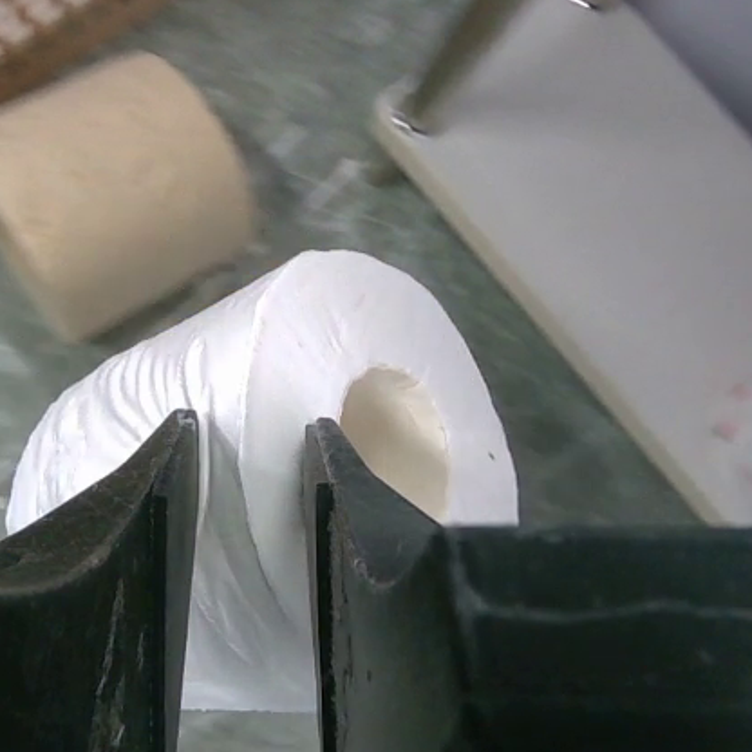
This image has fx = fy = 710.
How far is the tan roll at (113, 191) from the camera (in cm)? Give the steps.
True span: about 11.0 cm
Edges: (54, 85), (170, 292)
Apparent span = sqrt((170 - 54)^2 + (292 - 85)^2) = 237 px
Distance = focal length * true span / apparent span = 710 * 11.0 / 237 = 33.0 cm
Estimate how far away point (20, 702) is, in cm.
4.6
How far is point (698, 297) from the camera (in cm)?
40.5
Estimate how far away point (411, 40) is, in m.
0.488
